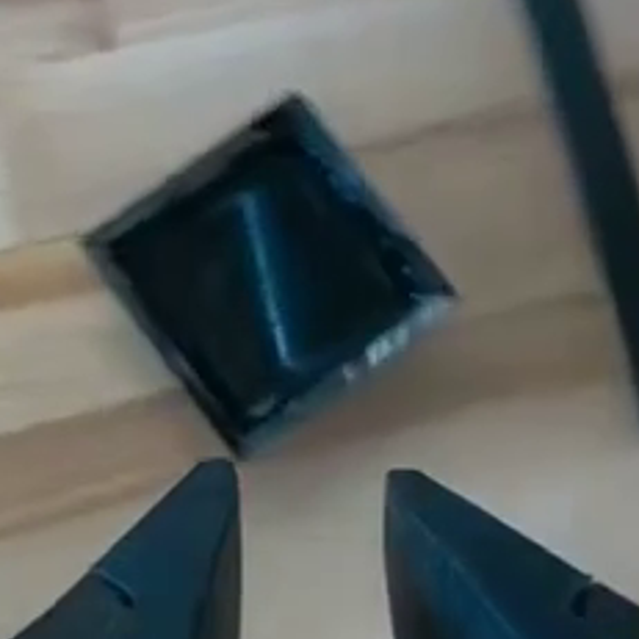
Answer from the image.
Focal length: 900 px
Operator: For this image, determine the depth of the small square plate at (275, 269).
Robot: 21cm
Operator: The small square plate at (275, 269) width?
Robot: 6cm
